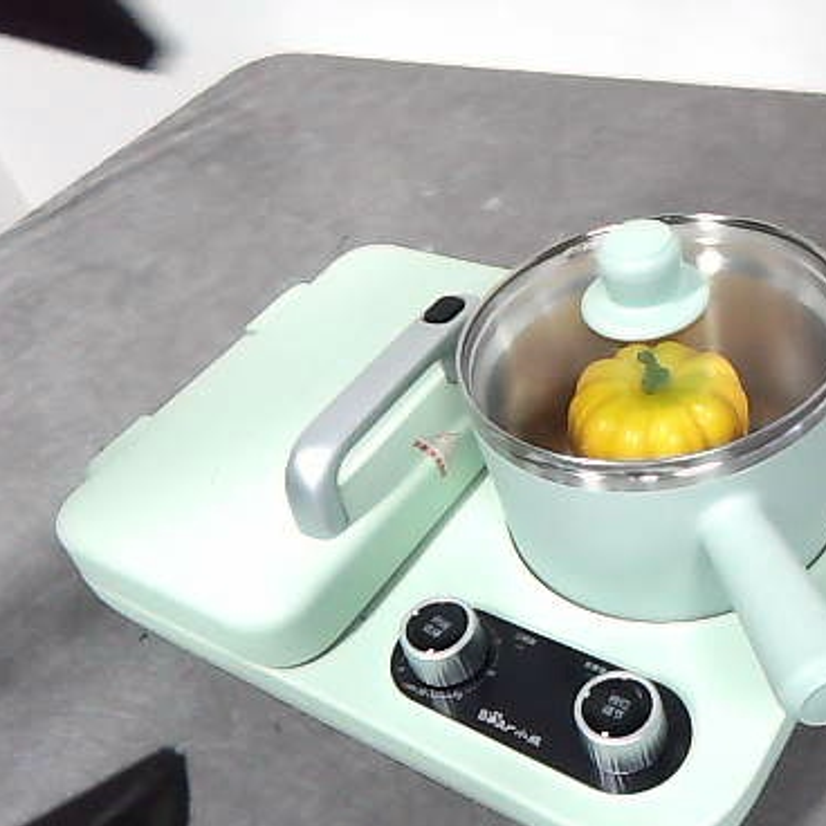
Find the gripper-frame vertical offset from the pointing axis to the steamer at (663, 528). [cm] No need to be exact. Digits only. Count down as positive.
6
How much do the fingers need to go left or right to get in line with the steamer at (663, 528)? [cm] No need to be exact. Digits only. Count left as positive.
-5
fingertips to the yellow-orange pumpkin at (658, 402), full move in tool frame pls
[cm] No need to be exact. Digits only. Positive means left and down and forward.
[-5, 3, 32]
